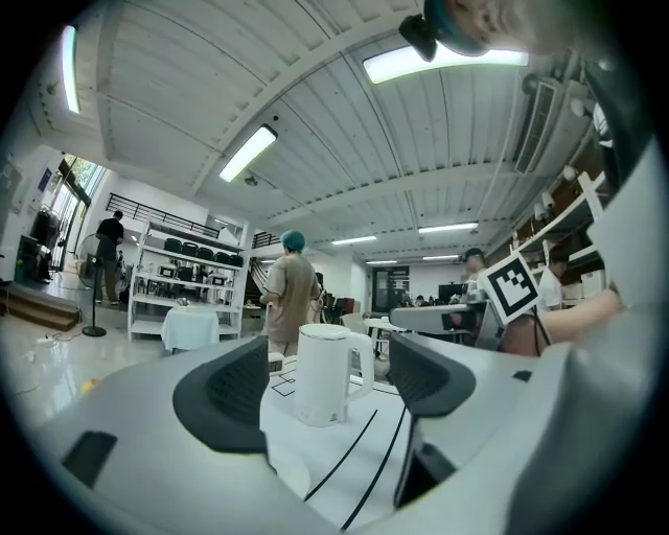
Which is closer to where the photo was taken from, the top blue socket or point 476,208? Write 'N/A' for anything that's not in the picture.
N/A
Let me check the distance from point 407,277 to the kettle located at 325,372. Write 'N/A' for anything that's not in the picture.
5.38m
